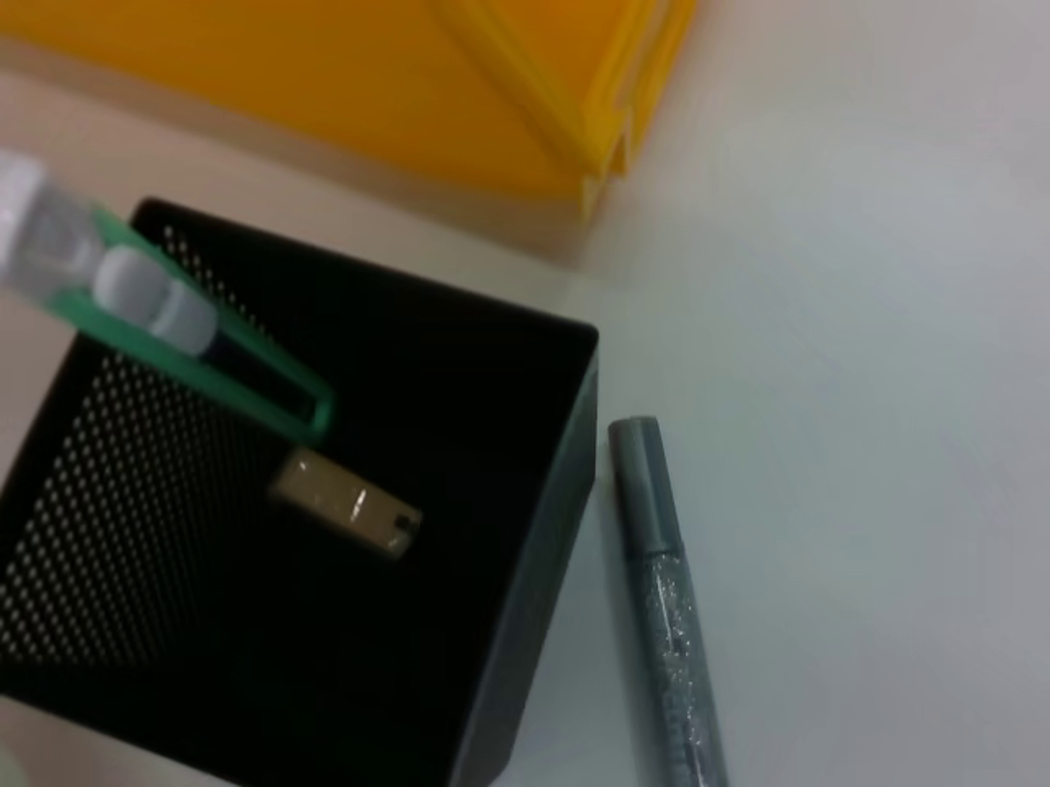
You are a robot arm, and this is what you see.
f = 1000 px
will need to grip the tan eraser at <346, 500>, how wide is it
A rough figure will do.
1 centimeter

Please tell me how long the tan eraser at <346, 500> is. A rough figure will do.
3 centimeters

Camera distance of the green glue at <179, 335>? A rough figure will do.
17 centimeters

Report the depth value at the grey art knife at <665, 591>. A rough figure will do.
22 centimeters

